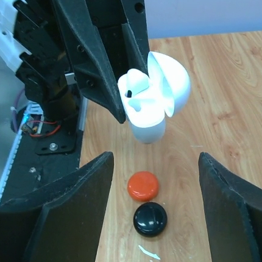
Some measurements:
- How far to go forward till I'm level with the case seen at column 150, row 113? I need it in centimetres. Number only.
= 1.0
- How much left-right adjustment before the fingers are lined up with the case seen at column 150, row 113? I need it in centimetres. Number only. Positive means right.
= -0.2
